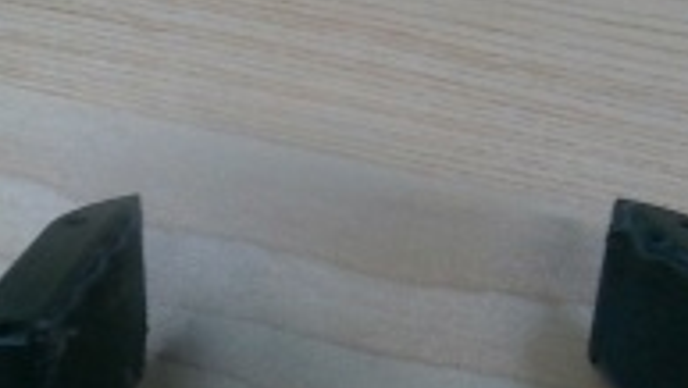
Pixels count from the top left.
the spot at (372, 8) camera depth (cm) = 14
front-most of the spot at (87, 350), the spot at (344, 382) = spot at (87, 350)
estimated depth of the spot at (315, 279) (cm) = 11
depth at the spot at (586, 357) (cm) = 11
